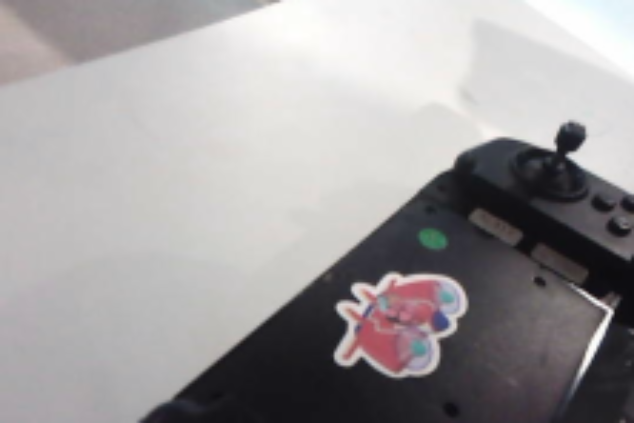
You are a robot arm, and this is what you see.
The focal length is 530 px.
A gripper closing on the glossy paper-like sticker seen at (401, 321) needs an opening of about 0.034 m.
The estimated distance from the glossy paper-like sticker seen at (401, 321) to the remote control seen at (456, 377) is 0.022 m.
